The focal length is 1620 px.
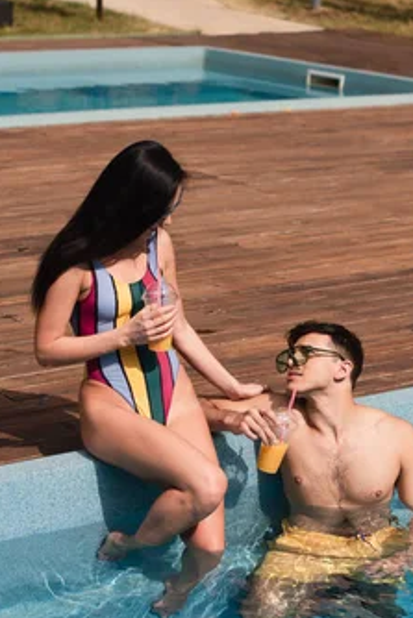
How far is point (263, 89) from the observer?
17.5 m

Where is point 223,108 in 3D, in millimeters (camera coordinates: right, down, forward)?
(139, -1674, 13522)

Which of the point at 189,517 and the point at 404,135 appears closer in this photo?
the point at 189,517

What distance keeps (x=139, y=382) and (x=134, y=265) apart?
0.39 metres

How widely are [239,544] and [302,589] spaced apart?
1.74 ft

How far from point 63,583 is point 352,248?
3730 millimetres

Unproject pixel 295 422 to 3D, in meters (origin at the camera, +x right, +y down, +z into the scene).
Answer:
(0.28, 0.36, 5.14)

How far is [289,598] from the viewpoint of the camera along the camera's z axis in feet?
17.4

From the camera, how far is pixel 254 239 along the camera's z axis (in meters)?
9.00

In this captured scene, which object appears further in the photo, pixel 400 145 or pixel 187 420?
pixel 400 145

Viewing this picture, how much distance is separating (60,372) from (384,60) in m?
11.9

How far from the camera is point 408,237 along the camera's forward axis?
30.1 feet

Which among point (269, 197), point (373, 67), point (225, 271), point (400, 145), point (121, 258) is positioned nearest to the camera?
point (121, 258)

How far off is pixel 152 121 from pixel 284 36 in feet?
24.2

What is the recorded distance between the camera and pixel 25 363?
6.65 metres

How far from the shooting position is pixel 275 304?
764 centimetres

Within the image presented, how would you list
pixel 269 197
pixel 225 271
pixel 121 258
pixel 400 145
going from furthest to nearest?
pixel 400 145, pixel 269 197, pixel 225 271, pixel 121 258

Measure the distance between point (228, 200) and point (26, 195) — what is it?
4.10 feet

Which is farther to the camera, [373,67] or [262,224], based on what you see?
[373,67]

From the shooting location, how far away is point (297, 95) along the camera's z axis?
55.6 feet

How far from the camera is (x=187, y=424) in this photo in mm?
5430

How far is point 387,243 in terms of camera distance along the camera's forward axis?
29.5ft

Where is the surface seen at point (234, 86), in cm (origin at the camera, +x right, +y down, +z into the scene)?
(30, -245, 1781)
